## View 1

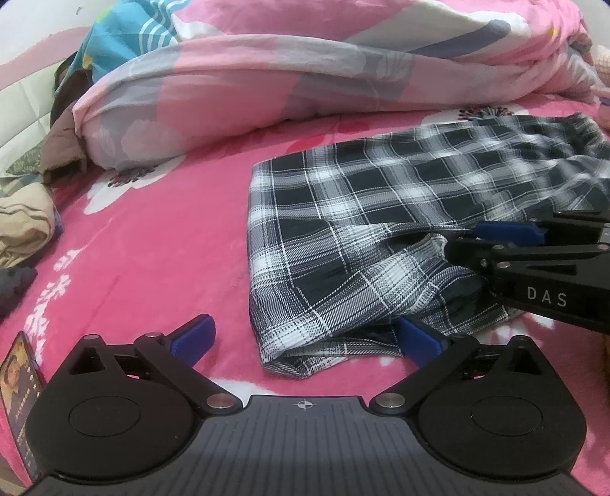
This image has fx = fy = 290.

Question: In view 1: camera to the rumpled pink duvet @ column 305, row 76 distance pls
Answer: It's 31.3 centimeters away.

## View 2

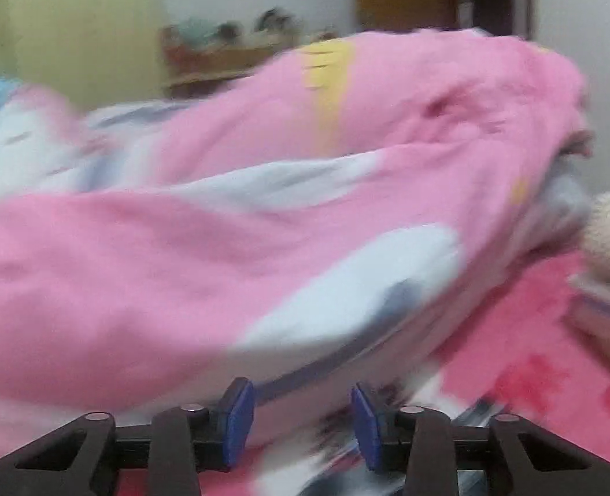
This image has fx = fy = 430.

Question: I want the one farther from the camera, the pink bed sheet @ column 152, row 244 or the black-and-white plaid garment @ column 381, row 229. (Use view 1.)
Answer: The pink bed sheet is the more distant one.

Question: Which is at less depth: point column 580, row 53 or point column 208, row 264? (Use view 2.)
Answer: Point column 208, row 264 is nearer.

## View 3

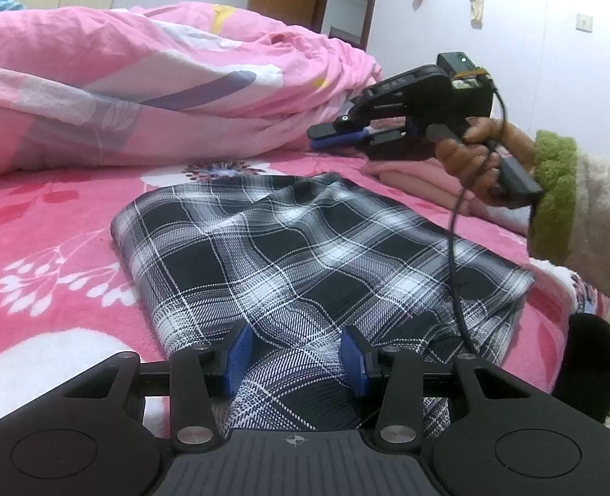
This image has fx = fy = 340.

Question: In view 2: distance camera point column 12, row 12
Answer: That's 136.9 centimeters.

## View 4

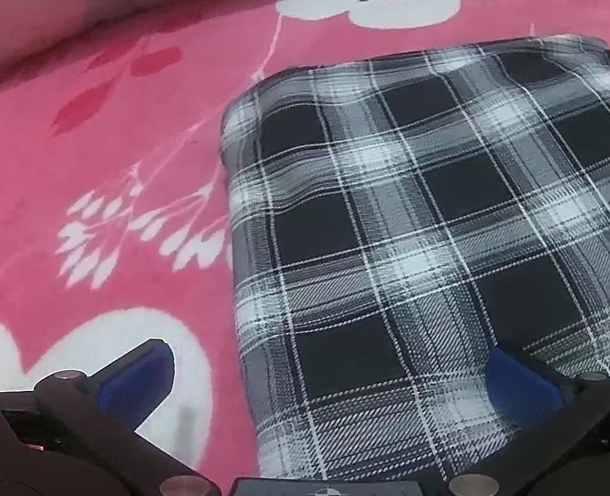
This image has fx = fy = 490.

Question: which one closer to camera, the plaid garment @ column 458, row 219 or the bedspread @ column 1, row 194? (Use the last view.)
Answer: Looks like the plaid garment.

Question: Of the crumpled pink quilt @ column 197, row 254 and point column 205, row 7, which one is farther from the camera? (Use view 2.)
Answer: Point column 205, row 7, by depth.

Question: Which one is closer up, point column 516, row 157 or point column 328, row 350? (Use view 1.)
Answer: The nearer one is point column 328, row 350.

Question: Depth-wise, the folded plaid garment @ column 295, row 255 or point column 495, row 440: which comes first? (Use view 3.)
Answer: The nearer one is point column 495, row 440.

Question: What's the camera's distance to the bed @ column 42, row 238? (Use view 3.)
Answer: The camera is 22.2 centimeters from the bed @ column 42, row 238.

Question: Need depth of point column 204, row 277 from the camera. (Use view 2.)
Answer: 33.0 centimeters or so.

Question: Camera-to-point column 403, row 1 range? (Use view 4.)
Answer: 39.9 centimeters.

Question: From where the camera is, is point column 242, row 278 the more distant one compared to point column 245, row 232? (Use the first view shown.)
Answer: nope

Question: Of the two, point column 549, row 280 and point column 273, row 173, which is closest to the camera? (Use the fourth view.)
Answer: Looks like point column 549, row 280.

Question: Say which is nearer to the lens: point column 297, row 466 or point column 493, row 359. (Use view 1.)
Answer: point column 297, row 466

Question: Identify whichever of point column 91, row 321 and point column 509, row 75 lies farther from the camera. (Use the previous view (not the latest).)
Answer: It's point column 509, row 75.

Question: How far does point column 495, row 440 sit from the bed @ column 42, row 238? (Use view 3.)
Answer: Best guess: 30.8 centimeters.

